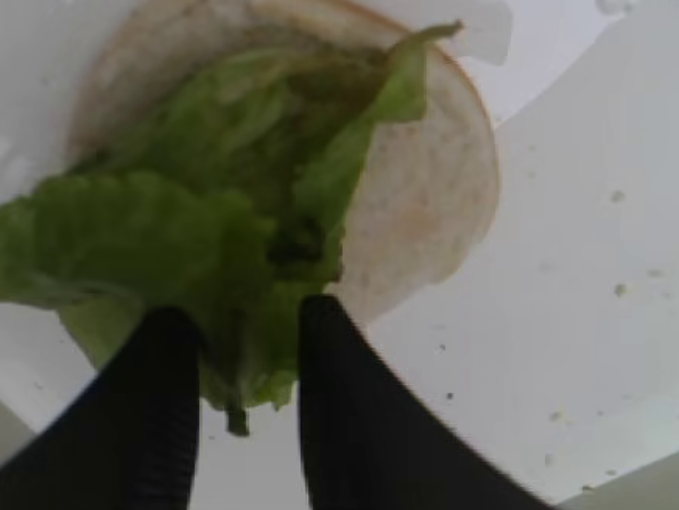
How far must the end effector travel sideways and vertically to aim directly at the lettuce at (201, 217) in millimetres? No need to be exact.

7 mm left and 24 mm up in the tool frame.

